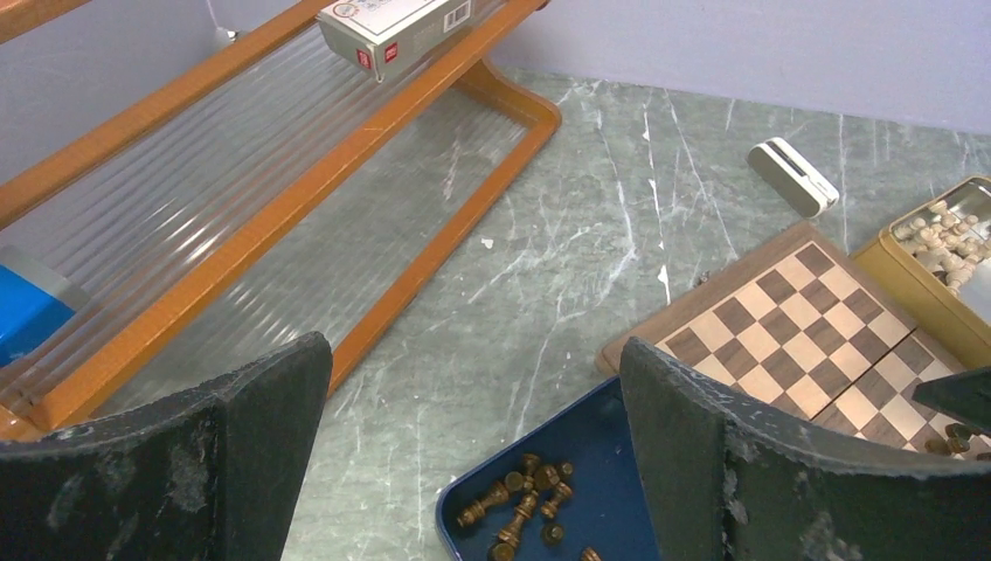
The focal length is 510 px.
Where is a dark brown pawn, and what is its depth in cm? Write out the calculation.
Position in the image: (497, 497)
Endpoints: (462, 526), (505, 487)
Apparent span = √((505 - 462)² + (526 - 487)²) = 58 px
True span ≈ 4.1 cm
Depth = focal length × true span / apparent span = 510 × 4.1 / 58 = 36.1 cm
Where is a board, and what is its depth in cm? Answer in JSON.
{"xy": [789, 327], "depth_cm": 46.0}
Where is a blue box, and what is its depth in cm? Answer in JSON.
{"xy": [583, 437], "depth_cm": 41.2}
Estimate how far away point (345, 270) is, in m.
0.466
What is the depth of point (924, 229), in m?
0.529
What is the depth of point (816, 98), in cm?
65.2
